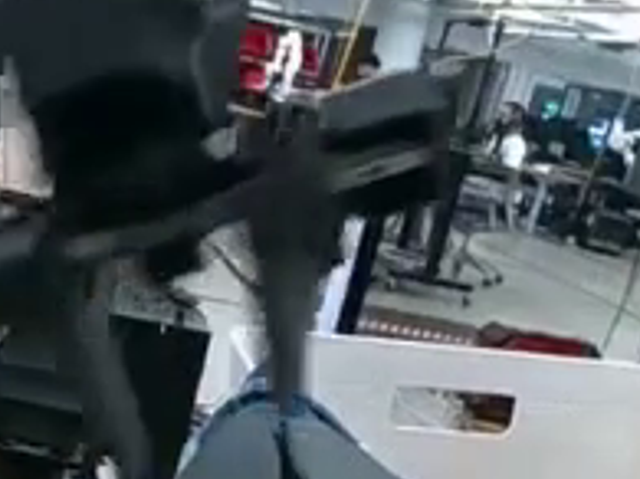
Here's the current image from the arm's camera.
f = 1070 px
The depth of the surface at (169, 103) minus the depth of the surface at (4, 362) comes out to -32 centimetres.
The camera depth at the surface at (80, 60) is 29 centimetres.
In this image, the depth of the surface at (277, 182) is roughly 31 centimetres.
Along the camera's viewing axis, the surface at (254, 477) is 9 centimetres out.
